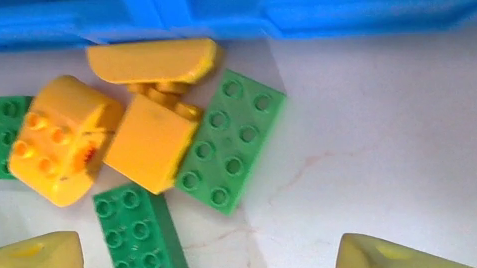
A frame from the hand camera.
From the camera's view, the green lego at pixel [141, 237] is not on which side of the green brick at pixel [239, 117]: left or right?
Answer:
right
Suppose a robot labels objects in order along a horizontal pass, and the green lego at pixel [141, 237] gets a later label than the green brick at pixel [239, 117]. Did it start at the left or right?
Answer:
right
